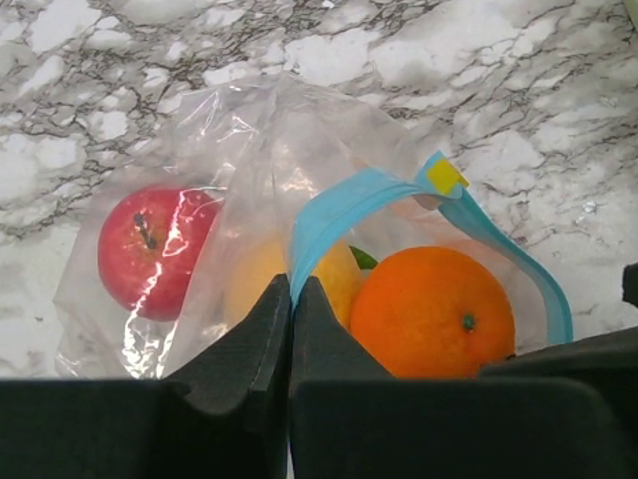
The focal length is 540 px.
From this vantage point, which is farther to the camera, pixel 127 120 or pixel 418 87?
pixel 127 120

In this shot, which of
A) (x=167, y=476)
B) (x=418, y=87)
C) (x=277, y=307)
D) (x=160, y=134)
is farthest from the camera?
(x=160, y=134)

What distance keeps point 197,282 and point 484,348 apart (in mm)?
148

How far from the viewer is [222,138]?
0.359m

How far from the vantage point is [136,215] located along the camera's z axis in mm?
301

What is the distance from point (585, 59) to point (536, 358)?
27.4cm

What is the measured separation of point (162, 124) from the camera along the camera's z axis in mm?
369

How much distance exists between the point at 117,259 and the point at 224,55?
16.3 cm

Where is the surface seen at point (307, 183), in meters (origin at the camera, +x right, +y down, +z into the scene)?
(-0.008, -0.036, 0.345)

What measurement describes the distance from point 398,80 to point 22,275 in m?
0.285

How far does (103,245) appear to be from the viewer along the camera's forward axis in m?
0.304

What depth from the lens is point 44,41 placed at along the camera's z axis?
1.299 feet

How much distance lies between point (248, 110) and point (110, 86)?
0.106 meters

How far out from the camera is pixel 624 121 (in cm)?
32.2

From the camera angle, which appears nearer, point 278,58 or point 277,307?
point 277,307

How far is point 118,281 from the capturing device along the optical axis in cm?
29.9

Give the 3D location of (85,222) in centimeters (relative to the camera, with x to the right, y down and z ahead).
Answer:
(-15.8, -1.2, 36.4)

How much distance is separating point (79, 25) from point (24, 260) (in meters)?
0.177

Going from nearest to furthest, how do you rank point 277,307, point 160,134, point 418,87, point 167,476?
1. point 167,476
2. point 277,307
3. point 418,87
4. point 160,134

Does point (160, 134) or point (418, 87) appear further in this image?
point (160, 134)

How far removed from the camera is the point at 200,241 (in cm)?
29.8

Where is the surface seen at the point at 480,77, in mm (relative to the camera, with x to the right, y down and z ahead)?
(104, -104, 340)

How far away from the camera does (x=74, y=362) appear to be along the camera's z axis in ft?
1.147
